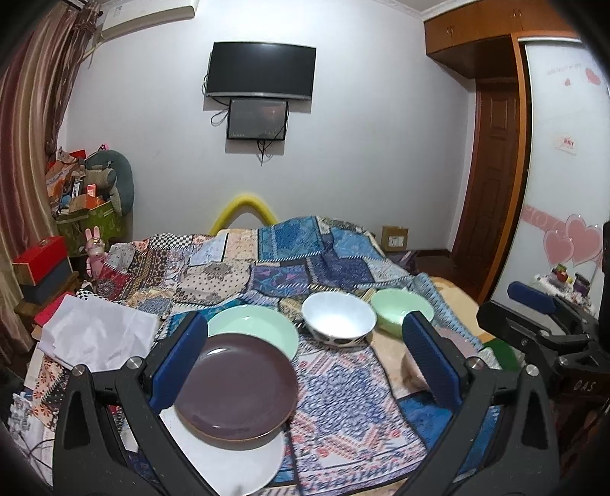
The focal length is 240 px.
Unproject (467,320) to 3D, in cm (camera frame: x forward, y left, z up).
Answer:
(45.1, -39.4, -18.0)

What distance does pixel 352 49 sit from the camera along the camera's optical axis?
1.325 meters

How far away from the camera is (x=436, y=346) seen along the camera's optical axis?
7.7cm

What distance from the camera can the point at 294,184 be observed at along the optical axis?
1683 millimetres

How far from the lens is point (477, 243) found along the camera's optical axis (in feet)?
6.107

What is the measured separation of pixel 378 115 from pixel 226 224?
4.796 ft

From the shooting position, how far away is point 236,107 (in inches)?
51.43

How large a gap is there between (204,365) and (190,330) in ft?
0.971

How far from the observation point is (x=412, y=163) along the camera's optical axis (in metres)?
1.826

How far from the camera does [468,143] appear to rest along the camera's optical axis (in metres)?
1.848

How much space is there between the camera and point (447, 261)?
7.354ft

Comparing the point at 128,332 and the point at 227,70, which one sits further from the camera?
the point at 227,70

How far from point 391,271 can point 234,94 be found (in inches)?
56.10

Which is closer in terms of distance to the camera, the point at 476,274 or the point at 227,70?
the point at 227,70

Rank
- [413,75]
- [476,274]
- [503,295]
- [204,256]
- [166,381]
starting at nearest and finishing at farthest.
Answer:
[166,381]
[204,256]
[503,295]
[413,75]
[476,274]

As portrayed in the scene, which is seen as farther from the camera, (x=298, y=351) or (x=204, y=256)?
(x=204, y=256)

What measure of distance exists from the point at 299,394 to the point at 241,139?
1517 mm

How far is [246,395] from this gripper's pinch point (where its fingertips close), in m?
0.262

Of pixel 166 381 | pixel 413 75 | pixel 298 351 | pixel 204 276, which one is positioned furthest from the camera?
pixel 413 75

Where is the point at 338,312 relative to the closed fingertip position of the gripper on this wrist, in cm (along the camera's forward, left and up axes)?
(35.4, -7.0, -10.5)

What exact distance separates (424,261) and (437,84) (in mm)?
1798

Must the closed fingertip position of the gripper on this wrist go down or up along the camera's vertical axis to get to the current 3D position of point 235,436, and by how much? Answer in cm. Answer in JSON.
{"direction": "down", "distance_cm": 20.5}

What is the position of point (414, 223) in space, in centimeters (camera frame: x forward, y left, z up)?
(207.9, -104.2, 22.0)

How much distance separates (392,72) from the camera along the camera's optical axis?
1457 mm

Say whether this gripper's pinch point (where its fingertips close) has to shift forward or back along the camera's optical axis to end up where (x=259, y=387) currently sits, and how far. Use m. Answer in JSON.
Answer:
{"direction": "forward", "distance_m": 0.174}

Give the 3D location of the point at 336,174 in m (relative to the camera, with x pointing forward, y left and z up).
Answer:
(1.723, -0.234, 0.547)

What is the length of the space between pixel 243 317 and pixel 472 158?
8.306ft
